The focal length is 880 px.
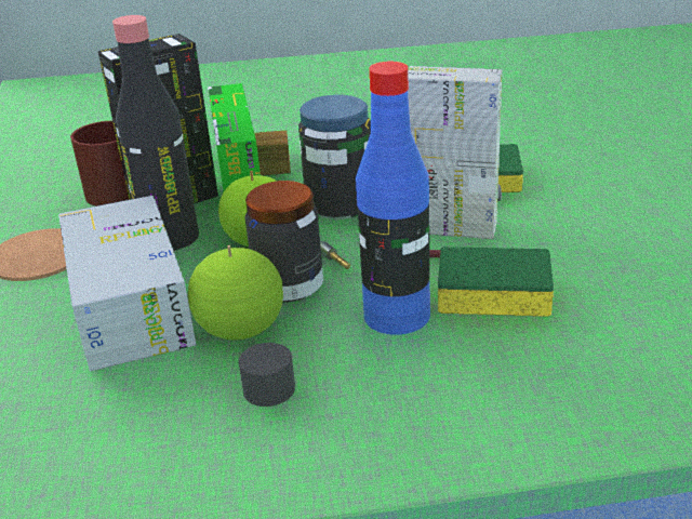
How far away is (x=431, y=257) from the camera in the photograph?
2.846 ft

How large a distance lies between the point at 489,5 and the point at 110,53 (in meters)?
0.734

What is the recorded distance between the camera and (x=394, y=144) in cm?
68.4

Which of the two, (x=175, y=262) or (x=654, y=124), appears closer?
(x=175, y=262)

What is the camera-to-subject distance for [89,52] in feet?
4.552

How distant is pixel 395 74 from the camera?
657mm

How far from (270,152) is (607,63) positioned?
59.4 cm

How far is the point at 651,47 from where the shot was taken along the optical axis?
1380 millimetres

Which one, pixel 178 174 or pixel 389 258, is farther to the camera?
pixel 178 174

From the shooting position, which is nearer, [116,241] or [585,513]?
[116,241]

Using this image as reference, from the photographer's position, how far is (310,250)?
796 mm

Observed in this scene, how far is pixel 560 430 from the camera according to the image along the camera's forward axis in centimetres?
64.8

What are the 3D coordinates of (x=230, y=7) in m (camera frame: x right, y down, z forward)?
(-0.179, -0.394, 1.376)

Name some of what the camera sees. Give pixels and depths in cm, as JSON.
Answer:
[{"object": "mug", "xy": [100, 163], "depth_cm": 97.5}, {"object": "box", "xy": [234, 133], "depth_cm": 94.3}, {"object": "cylinder", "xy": [267, 374], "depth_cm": 67.7}, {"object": "plug", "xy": [332, 254], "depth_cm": 86.9}]

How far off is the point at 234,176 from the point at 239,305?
25.2 cm

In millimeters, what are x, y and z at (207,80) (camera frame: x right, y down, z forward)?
(-212, -273, 1348)

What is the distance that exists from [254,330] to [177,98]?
313mm

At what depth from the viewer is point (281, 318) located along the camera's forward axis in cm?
79.6
